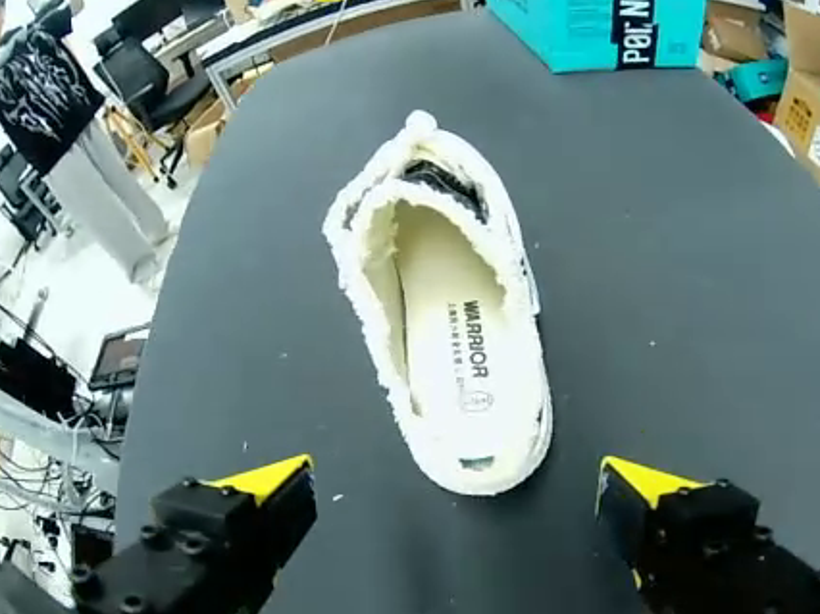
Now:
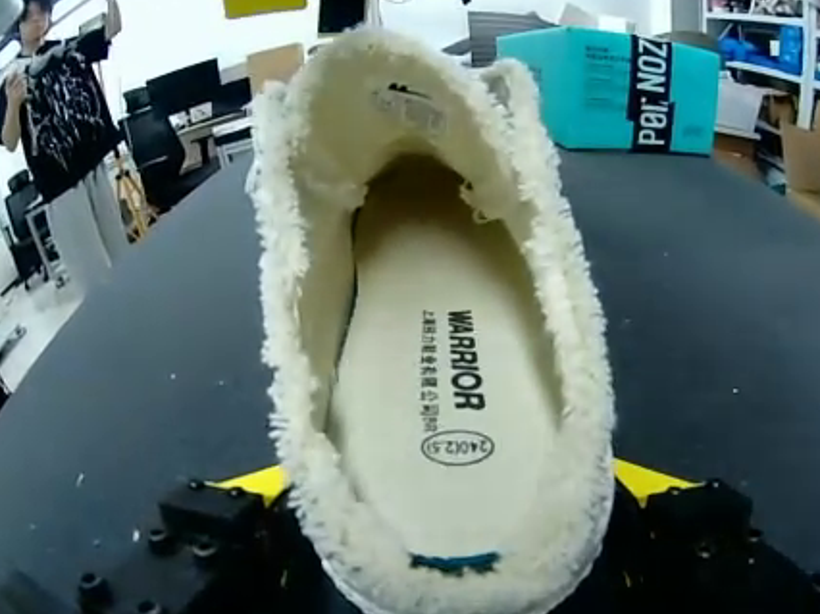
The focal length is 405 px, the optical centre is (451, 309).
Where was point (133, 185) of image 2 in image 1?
[121, 117]
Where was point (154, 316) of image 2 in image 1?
[242, 304]
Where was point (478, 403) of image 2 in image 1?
[484, 373]
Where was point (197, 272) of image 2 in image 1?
[260, 255]
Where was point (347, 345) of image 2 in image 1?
[407, 338]
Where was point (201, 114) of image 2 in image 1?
[175, 30]
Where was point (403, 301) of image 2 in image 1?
[434, 297]
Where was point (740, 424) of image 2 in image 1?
[649, 367]
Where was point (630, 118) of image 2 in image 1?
[614, 41]
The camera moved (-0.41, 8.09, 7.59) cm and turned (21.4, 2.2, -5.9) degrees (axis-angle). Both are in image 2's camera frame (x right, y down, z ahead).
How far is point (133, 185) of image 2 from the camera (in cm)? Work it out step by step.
In image 1: (121, 117)
Lens distortion: too large to triangulate
Estimated depth ≈ 189.3 cm
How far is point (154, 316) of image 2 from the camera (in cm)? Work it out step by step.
In image 1: (242, 304)
Lens distortion: too large to triangulate
Estimated depth ≈ 19.8 cm
